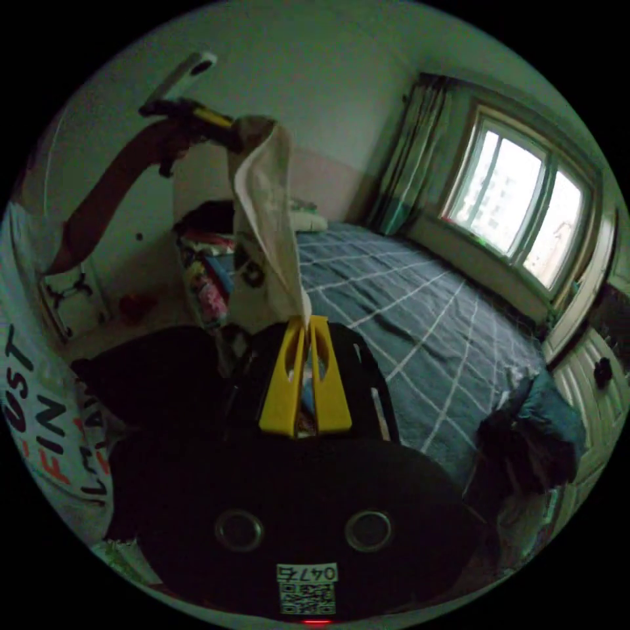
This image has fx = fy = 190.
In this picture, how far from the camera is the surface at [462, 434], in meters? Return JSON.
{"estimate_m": 0.379}
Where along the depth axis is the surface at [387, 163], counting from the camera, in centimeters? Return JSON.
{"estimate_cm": 160.4}
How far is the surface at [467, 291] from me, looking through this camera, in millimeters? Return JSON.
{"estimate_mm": 1316}
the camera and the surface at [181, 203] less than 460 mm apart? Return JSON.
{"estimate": false}
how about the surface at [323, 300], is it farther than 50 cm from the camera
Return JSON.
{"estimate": true}
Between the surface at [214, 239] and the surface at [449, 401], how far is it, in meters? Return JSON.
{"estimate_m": 1.087}
